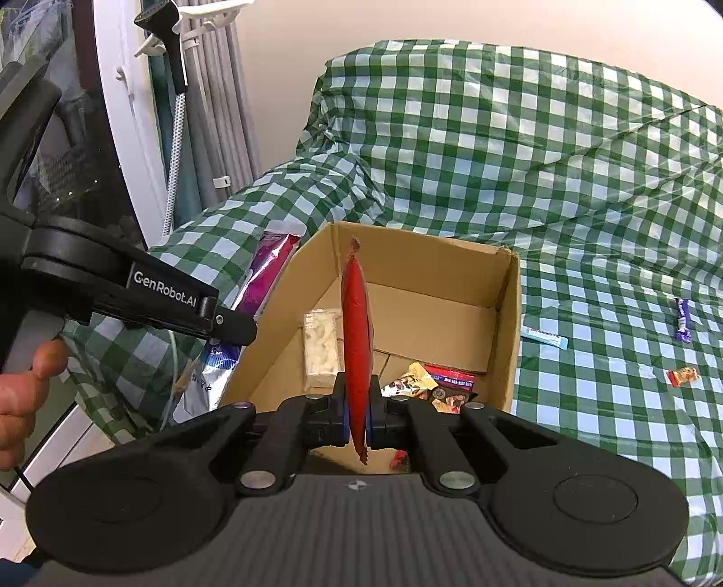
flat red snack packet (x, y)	357,334
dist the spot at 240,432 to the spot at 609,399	0.472 metres
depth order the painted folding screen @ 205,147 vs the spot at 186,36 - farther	not in view
